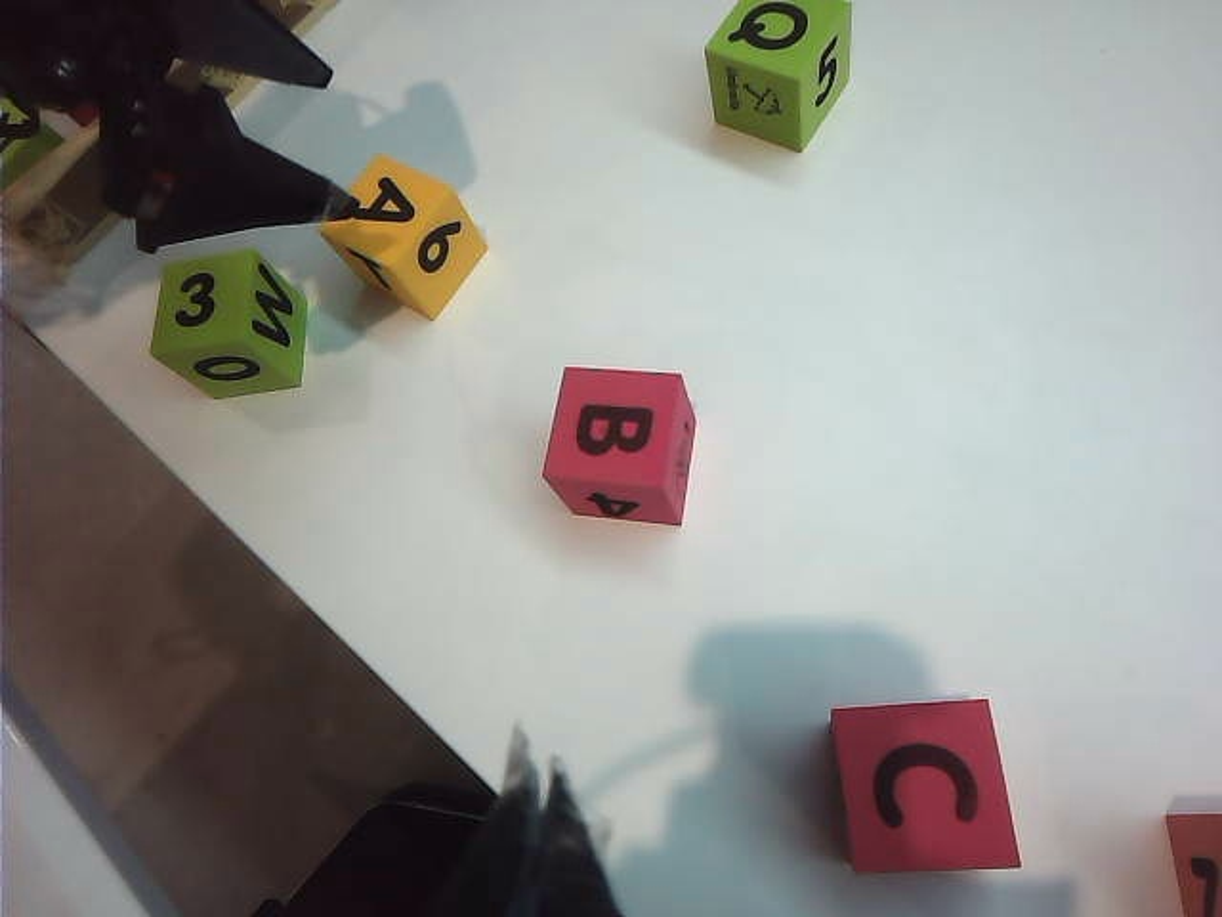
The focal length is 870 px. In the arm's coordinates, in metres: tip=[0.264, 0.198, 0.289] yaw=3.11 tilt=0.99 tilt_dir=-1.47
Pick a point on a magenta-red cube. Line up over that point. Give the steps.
Magenta-red cube: at (617, 459)
Spot straight below the gripper: (737, 839)
Offset right in the image ≈ -0.038 m
Offset up in the image ≈ 0.136 m
Image right, in the arm's axes = (cos(yaw), sin(yaw)) = (cos(3.11), sin(3.11)) = (-1.000, 0.032)
Image up, in the arm's axes = (-sin(yaw), cos(yaw)) = (-0.032, -1.000)
Move = offset right * image right + offset up * image up = -0.038 * (-1.000, 0.032) + 0.136 * (-0.032, -1.000) = (0.034, -0.137) m
Target = tip + move = (0.264, 0.198) + (0.034, -0.137) = (0.298, 0.061) m
Length of the move = sqrt(0.034^2 + (-0.137)^2) = 0.141 m
Lined up before the move (within 0.02 m)? 0.141 >= 0.02, so no
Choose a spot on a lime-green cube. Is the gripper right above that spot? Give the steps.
Lime-green cube: at (778, 56)
Spot straight below the gripper: (737, 839)
Offset right in the image ≈ 0.035 m
Offset up in the image ≈ 0.332 m
Image right, in the arm's axes = (cos(yaw), sin(yaw)) = (cos(3.11), sin(3.11)) = (-1.000, 0.032)
Image up, in the arm's axes = (-sin(yaw), cos(yaw)) = (-0.032, -1.000)
Move = offset right * image right + offset up * image up = 0.035 * (-1.000, 0.032) + 0.332 * (-0.032, -1.000) = (-0.046, -0.331) m
Target = tip + move = (0.264, 0.198) + (-0.046, -0.331) = (0.218, -0.133) m
Length of the move = sqrt((-0.046)^2 + (-0.331)^2) = 0.334 m
Lined up (within 0.02 m)? 0.334 >= 0.02, so no
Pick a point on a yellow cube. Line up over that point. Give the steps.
Yellow cube: at (409, 243)
Spot straight below the gripper: (737, 839)
Offset right in the image ≈ -0.140 m
Offset up in the image ≈ 0.252 m
Image right, in the arm's axes = (cos(yaw), sin(yaw)) = (cos(3.11), sin(3.11)) = (-1.000, 0.032)
Image up, in the arm's axes = (-sin(yaw), cos(yaw)) = (-0.032, -1.000)
Move = offset right * image right + offset up * image up = -0.140 * (-1.000, 0.032) + 0.252 * (-0.032, -1.000) = (0.132, -0.256) m
Target = tip + move = (0.264, 0.198) + (0.132, -0.256) = (0.396, -0.058) m
Length of the move = sqrt(0.132^2 + (-0.256)^2) = 0.288 m
Lined up before the move (within 0.02 m)? 0.288 >= 0.02, so no
